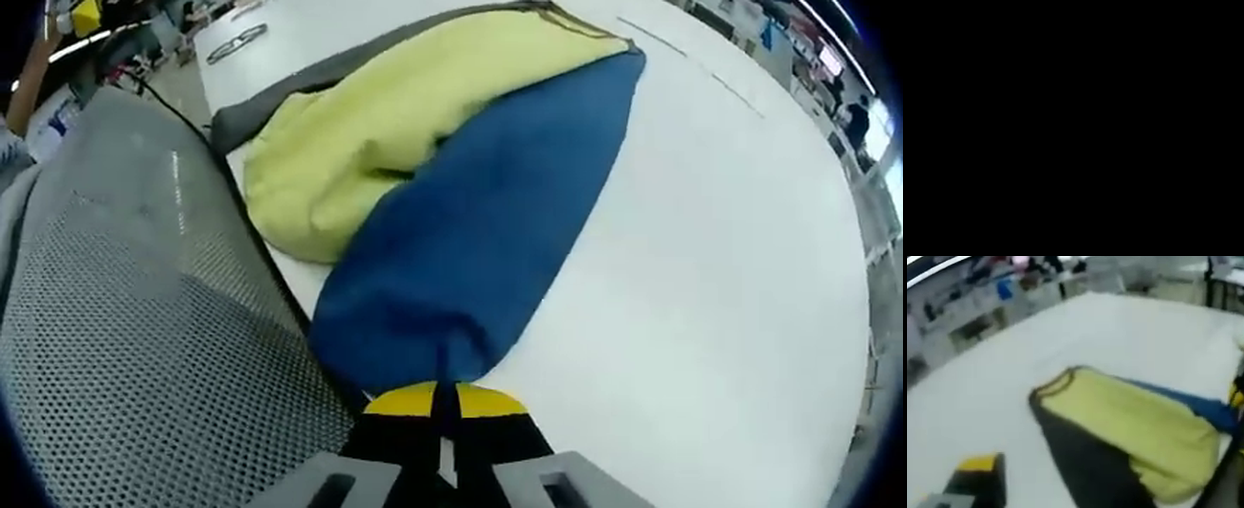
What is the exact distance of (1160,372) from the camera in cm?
46.5

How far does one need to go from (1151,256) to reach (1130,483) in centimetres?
397.2

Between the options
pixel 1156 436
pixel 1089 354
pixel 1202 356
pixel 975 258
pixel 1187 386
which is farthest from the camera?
pixel 975 258

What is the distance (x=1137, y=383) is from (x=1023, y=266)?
5254 mm

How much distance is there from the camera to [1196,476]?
0.233 metres

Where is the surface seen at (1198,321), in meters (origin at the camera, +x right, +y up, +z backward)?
(0.468, 0.238, -0.647)

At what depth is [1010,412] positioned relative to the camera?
49.8cm

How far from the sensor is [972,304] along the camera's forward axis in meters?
2.080

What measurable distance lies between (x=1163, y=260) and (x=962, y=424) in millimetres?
5198

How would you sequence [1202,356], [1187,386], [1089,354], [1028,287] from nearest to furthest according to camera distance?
[1187,386]
[1202,356]
[1089,354]
[1028,287]

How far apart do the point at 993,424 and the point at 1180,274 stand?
16.571 feet

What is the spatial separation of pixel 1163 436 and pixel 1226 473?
0.425 ft

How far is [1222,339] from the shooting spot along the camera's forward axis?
0.509 meters

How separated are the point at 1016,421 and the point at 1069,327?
20.98 inches

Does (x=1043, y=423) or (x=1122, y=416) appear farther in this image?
(x=1043, y=423)

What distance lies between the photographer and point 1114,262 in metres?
2.661

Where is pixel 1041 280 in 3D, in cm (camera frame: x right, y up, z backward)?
(-53.1, 138.0, -252.3)

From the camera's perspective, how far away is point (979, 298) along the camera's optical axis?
2.119 m

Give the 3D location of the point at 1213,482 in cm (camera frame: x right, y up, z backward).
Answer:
(20.2, -16.3, -22.8)

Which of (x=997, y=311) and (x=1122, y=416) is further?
(x=997, y=311)

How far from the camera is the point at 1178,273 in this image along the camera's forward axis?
3.881 metres

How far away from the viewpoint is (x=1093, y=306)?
3.430 feet
